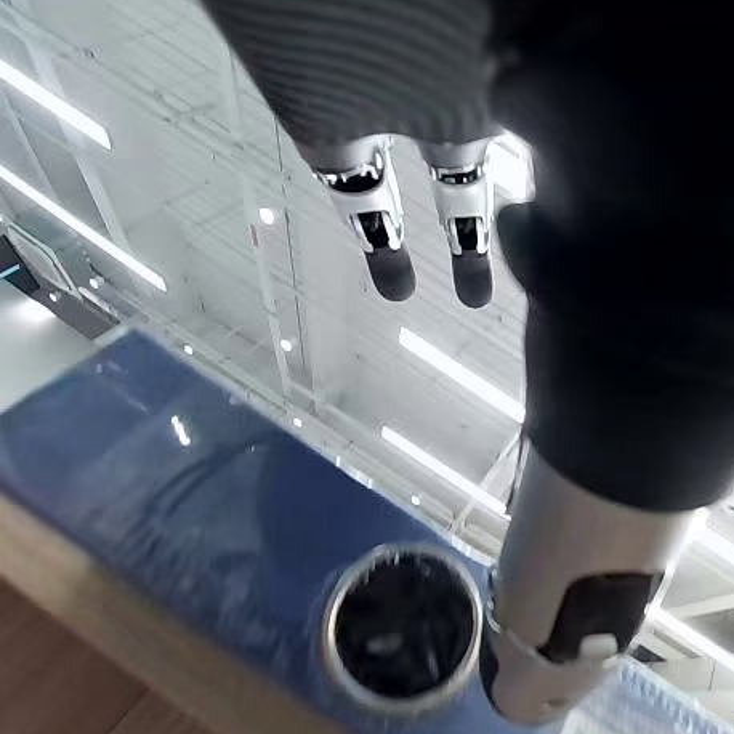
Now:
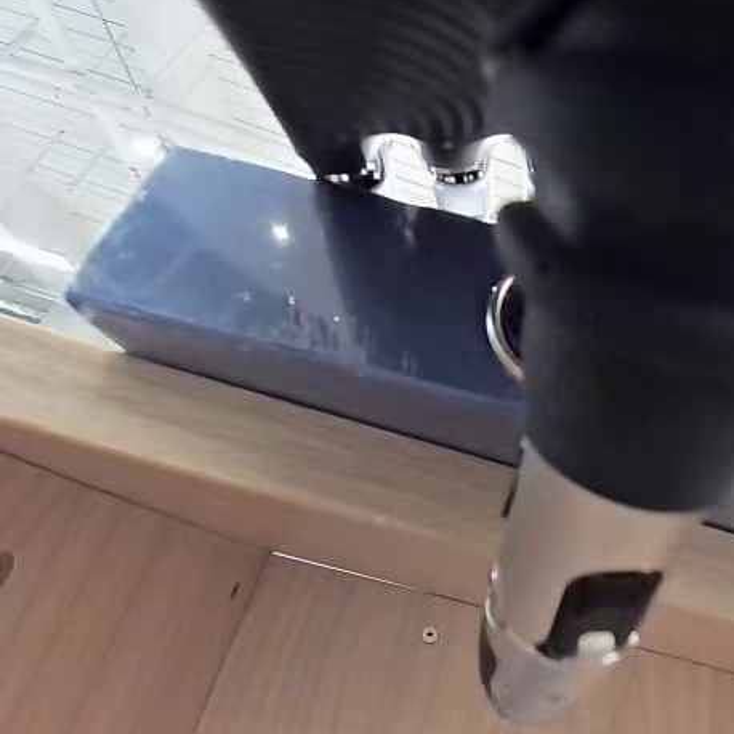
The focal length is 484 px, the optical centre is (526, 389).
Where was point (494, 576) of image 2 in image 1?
on the gripper
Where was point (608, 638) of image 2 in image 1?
on the gripper
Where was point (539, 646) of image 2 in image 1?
on the gripper
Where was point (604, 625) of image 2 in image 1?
on the gripper
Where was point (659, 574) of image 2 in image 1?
on the gripper
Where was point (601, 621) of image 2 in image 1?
on the gripper
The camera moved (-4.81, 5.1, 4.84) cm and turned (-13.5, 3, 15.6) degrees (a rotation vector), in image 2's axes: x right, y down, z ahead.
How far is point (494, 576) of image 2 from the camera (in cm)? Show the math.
Match in image 1: it moves with the camera, so can't triangulate
Estimated depth ≈ 7.9 cm
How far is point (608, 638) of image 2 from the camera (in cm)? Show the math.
Match in image 1: it moves with the camera, so can't triangulate
Estimated depth ≈ 7.2 cm
